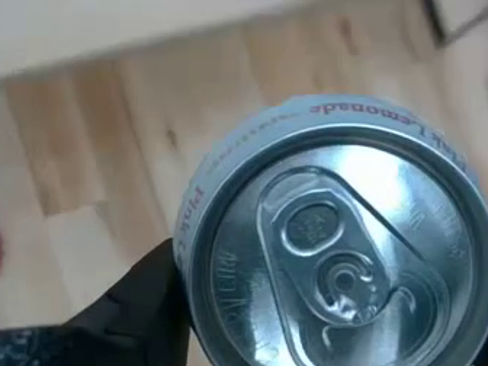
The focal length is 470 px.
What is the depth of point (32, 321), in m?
0.323
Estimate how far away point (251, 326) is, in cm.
8.7
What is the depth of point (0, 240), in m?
0.321
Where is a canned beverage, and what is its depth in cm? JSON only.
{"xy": [337, 247], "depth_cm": 8.5}
